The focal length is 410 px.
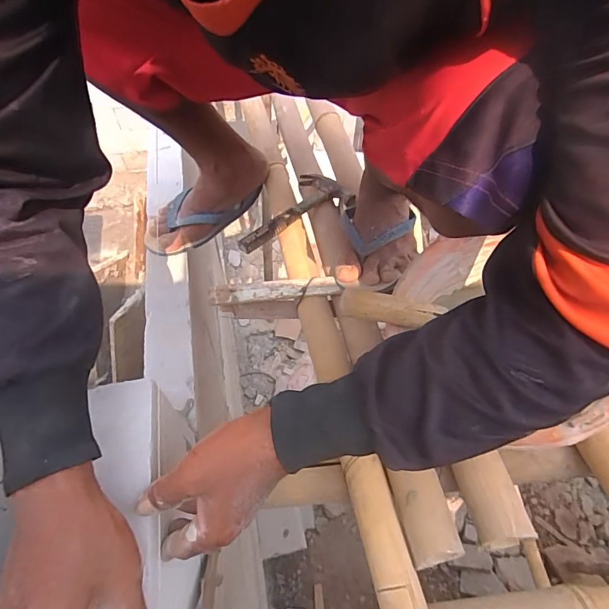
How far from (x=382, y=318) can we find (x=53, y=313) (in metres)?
0.311

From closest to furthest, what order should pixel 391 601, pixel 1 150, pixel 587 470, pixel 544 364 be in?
1. pixel 544 364
2. pixel 1 150
3. pixel 391 601
4. pixel 587 470

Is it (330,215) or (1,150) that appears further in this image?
(330,215)

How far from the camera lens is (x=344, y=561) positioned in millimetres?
1979

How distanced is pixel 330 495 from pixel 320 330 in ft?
0.671

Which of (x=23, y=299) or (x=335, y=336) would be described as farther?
(x=335, y=336)

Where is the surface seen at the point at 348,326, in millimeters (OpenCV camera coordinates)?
(61, 29, 568)

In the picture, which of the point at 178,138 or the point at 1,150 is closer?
the point at 1,150

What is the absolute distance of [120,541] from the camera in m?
0.285

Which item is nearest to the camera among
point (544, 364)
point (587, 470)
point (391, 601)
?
point (544, 364)

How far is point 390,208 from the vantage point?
0.588 m

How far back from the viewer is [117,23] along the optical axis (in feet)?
1.371

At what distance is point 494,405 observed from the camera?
24.9 cm

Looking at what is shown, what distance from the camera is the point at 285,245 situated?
65.5 cm

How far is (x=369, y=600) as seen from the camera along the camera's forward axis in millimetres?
1914

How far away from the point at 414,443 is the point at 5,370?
10.68 inches

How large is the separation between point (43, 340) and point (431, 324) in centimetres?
27.6

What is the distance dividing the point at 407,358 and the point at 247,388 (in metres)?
2.322

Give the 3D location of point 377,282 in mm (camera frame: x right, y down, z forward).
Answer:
(102, -31, 572)

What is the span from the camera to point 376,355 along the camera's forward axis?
300mm

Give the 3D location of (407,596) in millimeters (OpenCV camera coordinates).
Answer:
(95, 267, 386)

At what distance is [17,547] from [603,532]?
256.0cm

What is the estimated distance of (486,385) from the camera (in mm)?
251
